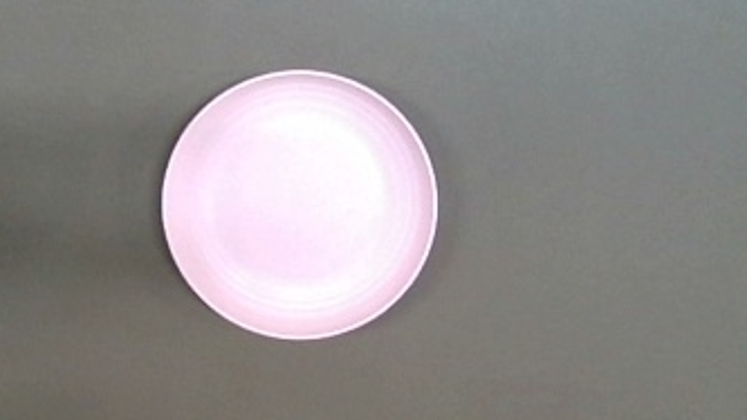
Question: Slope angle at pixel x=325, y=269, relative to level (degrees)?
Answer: approximately 2 deg

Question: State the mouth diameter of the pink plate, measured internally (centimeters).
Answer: approximately 18.0 cm

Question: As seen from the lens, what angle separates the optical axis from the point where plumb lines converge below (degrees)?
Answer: approximately 13 deg

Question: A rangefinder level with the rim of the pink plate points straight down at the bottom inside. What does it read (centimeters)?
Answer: approximately 1.3 cm

